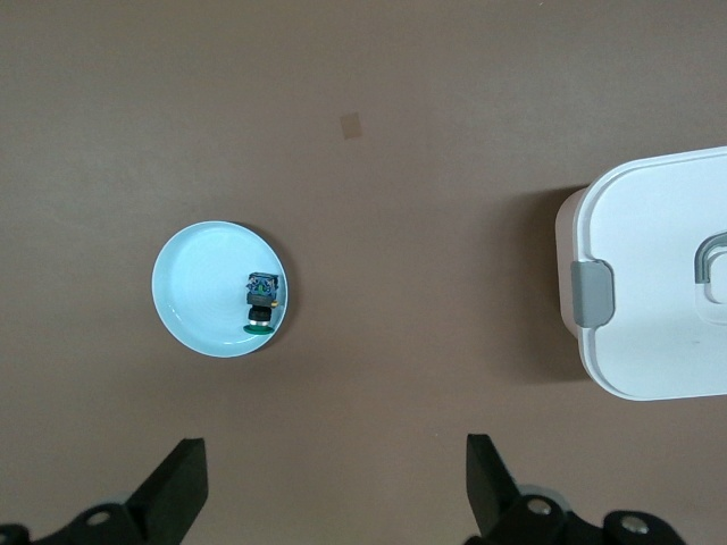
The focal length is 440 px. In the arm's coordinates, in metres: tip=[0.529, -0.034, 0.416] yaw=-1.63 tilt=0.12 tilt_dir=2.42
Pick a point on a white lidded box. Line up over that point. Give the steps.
White lidded box: at (659, 250)
Spot straight below the gripper: (382, 266)
Gap right in the image ≈ 0.264 m
Gap up in the image ≈ 0.037 m
Image right, in the arm's axes = (cos(yaw), sin(yaw)) = (cos(-1.63), sin(-1.63)) = (-0.059, -0.998)
Image up, in the arm's axes = (-sin(yaw), cos(yaw)) = (0.998, -0.059)
Move = gap right × image right + gap up × image up = 0.264 × (-0.059, -0.998) + 0.037 × (0.998, -0.059) = (0.021, -0.266) m
New position = tip + move = (0.529, -0.034) + (0.021, -0.266) = (0.550, -0.300) m
Length of the move = √(0.021² + (-0.266)²) = 0.267 m
Lined up before the move (within 0.02 m)? 0.267 ≥ 0.02, so no
